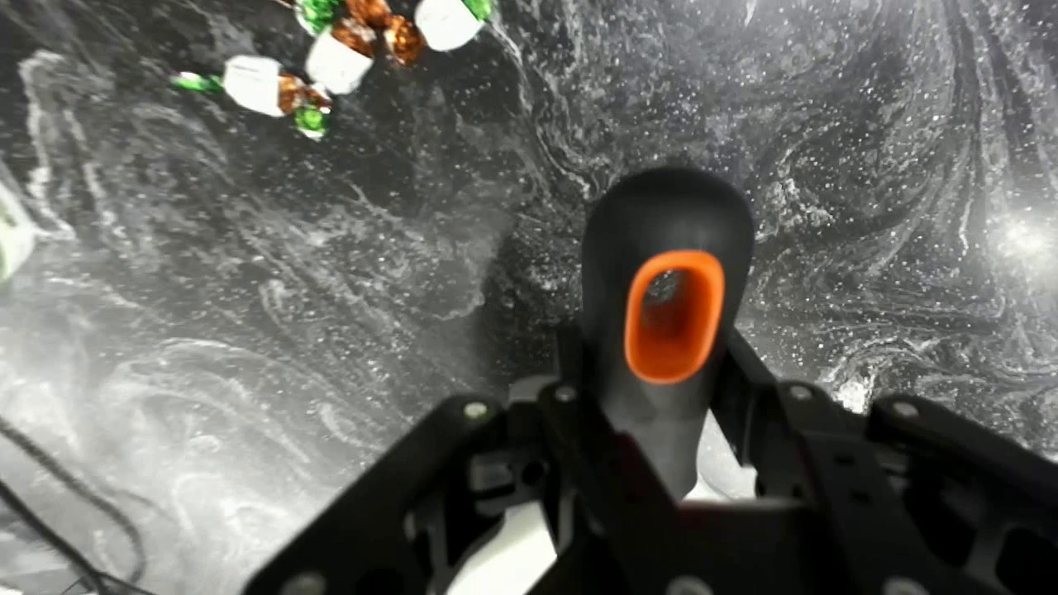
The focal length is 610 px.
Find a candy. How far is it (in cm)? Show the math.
Location: (442, 26)
Opposite edges: (417, 25), (483, 25)
Size in pixels = 483 - 417 = 66 px
True size ≈ 2.3 cm
Distance = focal length · true size / size in pixels = 610 · 2.3 / 66 = 21.3 cm
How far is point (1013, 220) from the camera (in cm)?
28.5
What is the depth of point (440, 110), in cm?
25.0
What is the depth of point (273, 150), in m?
0.259
